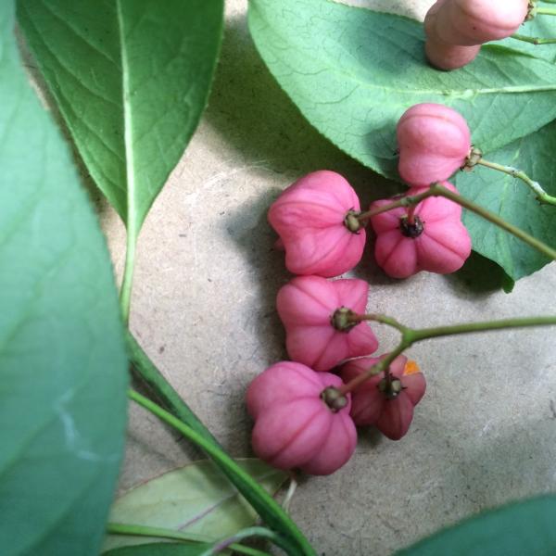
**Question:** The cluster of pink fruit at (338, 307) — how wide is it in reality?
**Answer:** 2.2 centimetres

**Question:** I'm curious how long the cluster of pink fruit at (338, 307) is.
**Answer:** 4.8 centimetres

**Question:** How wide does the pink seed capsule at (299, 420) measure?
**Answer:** 1.4 centimetres

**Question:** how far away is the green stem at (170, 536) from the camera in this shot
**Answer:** 13.4 centimetres

